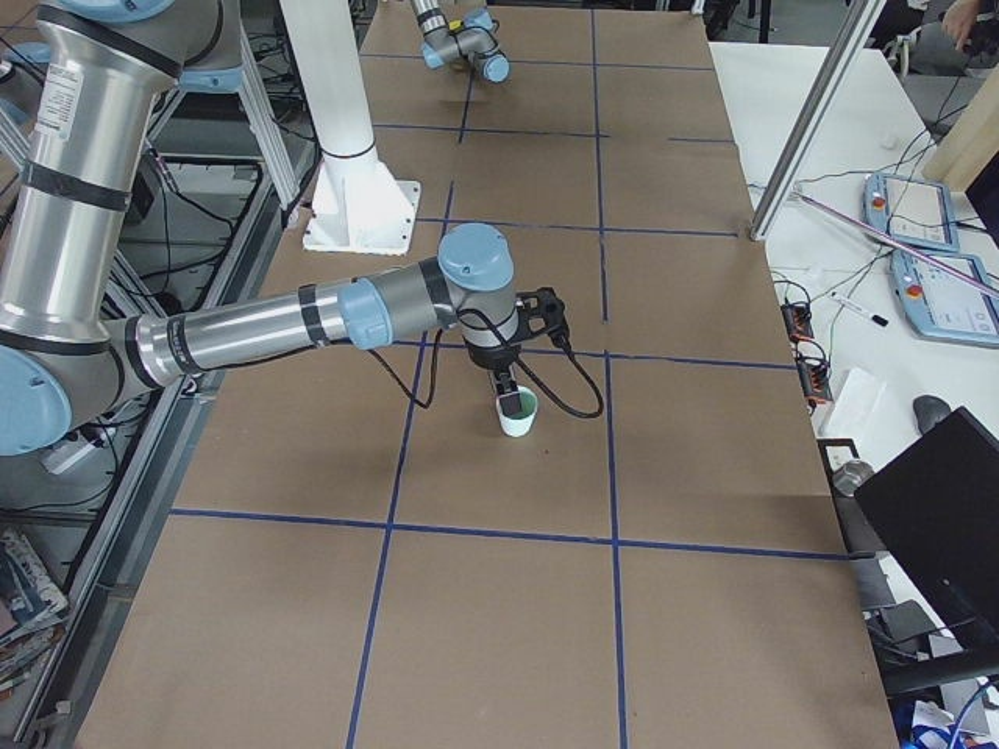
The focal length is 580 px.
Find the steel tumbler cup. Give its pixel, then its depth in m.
(849, 476), 1.088 m
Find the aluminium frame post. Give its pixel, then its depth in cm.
(820, 116), 114.9 cm
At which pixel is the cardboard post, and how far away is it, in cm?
(970, 142), 159.7 cm
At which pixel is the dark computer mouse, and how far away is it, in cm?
(927, 409), 125.4 cm
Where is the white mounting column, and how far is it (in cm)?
(355, 203), 136.0 cm
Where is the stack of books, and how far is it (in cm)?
(33, 609), 152.0 cm
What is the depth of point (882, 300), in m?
1.47
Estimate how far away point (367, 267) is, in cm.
138.7
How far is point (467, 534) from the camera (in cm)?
101.4
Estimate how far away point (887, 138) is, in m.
1.87
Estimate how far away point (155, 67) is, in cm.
54.1
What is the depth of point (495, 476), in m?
1.08
